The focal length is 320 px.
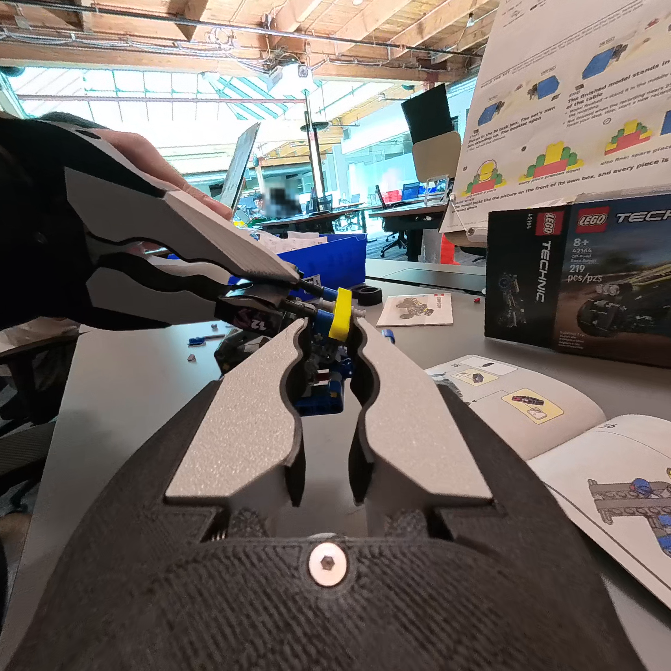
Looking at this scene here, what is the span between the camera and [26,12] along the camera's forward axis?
135.73 inches

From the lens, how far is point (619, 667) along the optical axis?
0.140 ft

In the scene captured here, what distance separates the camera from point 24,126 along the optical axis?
12.0cm

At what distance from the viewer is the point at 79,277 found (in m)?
0.152

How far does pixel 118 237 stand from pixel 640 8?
0.568 meters

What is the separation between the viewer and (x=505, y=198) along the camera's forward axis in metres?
0.442

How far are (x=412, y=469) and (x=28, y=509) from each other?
4.953ft

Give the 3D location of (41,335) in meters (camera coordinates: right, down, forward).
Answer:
(-0.986, 0.000, 1.035)

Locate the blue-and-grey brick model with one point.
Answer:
(320, 375)

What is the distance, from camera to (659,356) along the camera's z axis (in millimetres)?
277

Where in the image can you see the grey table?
[113, 395]

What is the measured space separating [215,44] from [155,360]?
597.6cm

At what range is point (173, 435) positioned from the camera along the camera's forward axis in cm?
7.4

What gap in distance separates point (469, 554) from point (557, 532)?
20mm

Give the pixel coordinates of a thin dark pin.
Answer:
(312, 285)

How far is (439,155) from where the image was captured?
1931 millimetres

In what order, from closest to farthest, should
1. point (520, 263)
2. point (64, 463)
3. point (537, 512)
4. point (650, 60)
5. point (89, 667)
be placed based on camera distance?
point (89, 667)
point (537, 512)
point (64, 463)
point (520, 263)
point (650, 60)

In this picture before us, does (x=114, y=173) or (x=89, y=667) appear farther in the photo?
(x=114, y=173)

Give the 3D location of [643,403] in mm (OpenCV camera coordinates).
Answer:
(231, 52, 243)

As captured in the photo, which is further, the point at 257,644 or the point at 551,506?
the point at 551,506
